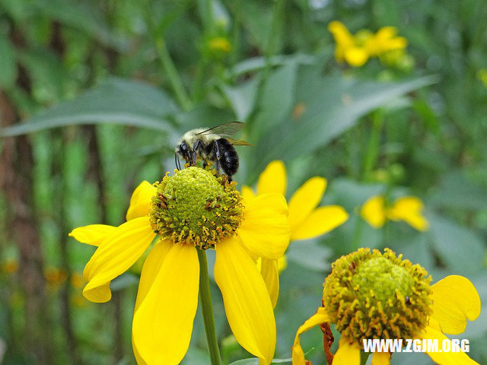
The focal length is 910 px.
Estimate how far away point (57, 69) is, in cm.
29.3
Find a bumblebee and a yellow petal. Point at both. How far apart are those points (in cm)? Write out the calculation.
Bumblebee: at (211, 147), depth ≈ 19.1 cm
Yellow petal: at (116, 257), depth ≈ 15.4 cm
Offset in the image plane ≈ 2.5 cm
Depth offset = 19.1 - 15.4 = 3.7 cm
Straight-line distance = √(offset in the image plane² + depth offset²) = √(2.5² + 3.7²) = 4.5 cm
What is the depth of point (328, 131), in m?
0.254
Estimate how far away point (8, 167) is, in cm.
30.0
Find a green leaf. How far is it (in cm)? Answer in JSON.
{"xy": [326, 112], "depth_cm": 26.2}
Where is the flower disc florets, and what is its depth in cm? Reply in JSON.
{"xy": [377, 296], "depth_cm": 14.7}
